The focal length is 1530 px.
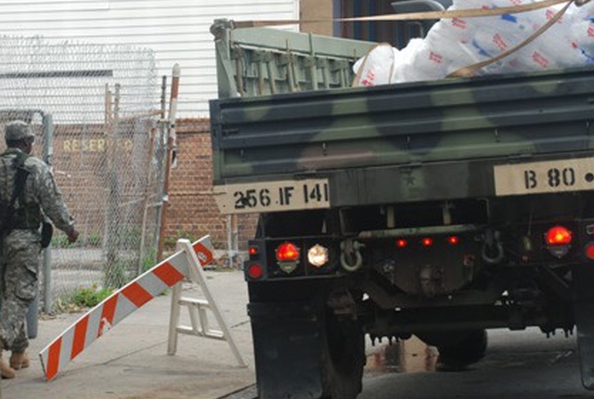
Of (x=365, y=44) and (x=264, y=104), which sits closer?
(x=264, y=104)

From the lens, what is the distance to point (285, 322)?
9222 millimetres

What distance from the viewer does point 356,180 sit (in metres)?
8.60

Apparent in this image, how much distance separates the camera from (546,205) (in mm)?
8637

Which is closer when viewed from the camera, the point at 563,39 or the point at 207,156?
the point at 563,39

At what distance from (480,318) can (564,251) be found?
2.83 ft

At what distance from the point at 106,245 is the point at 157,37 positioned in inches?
225

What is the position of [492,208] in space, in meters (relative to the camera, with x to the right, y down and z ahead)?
(1.09, 0.05, 8.67)

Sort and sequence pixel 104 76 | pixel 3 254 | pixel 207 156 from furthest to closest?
pixel 207 156, pixel 104 76, pixel 3 254

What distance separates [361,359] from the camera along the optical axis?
9.81 m

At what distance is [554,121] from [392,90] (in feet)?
2.99

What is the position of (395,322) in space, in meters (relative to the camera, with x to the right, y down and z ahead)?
(0.59, 0.74, 9.28)

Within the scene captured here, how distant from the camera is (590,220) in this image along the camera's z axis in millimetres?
8472

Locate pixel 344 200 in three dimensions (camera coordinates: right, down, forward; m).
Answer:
(0.26, 0.00, 8.60)

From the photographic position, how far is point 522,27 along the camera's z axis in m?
8.90

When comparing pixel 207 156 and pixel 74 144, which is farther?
pixel 207 156

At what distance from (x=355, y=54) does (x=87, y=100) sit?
826 centimetres

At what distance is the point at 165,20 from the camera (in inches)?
817

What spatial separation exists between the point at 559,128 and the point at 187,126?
12.6 m

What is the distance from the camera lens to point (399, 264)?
878cm

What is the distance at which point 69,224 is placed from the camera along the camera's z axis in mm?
10763

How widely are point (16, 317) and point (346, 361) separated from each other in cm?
257

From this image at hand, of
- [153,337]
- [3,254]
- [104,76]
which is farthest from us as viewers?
[104,76]
